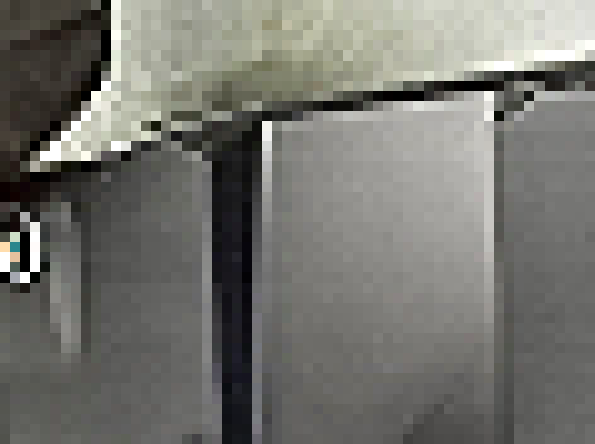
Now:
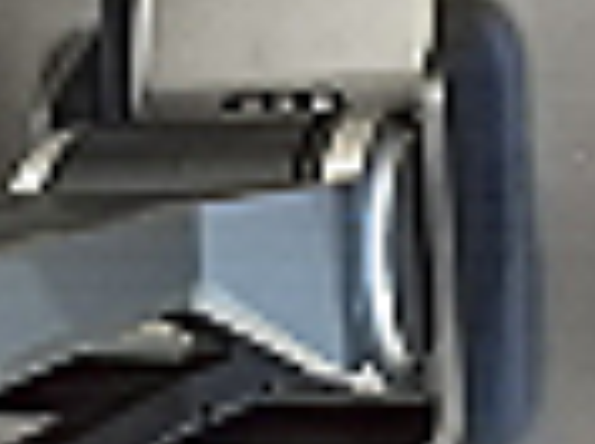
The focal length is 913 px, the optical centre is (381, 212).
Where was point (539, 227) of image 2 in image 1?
out of view
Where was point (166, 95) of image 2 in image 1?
out of view
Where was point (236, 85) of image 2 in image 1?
out of view
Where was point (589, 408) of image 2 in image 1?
out of view
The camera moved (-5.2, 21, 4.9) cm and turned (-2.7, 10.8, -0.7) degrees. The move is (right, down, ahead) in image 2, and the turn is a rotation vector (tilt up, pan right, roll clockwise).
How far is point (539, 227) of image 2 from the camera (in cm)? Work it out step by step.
Match in image 1: out of view, so can't triangulate
Depth ≈ 39.1 cm
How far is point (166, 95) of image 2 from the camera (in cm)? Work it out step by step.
Match in image 1: out of view, so can't triangulate
Depth ≈ 50.7 cm
